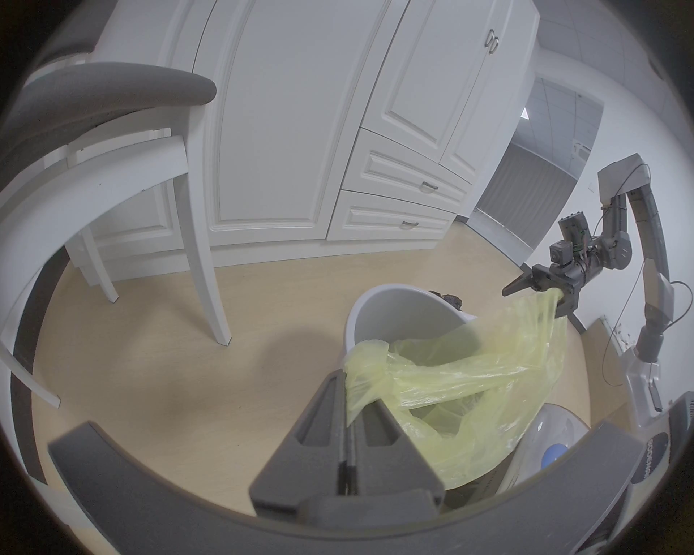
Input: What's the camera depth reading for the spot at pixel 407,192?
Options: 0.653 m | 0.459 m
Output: 0.653 m
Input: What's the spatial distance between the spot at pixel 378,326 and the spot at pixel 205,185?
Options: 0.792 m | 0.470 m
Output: 0.470 m
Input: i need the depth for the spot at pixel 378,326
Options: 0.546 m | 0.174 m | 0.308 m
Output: 0.308 m
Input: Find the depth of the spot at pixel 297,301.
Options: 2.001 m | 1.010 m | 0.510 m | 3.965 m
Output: 0.510 m
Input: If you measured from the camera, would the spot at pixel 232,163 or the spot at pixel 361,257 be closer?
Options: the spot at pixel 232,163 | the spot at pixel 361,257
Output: the spot at pixel 232,163
